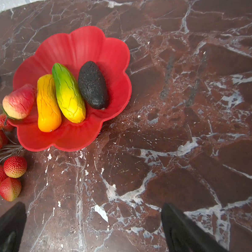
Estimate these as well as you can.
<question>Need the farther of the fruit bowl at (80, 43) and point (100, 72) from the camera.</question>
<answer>the fruit bowl at (80, 43)</answer>
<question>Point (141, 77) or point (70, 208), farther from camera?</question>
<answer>point (141, 77)</answer>
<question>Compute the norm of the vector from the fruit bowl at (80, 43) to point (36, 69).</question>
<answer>0.113 meters</answer>
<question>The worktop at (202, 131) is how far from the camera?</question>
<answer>0.253 meters</answer>
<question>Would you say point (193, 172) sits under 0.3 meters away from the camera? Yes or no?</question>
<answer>yes</answer>
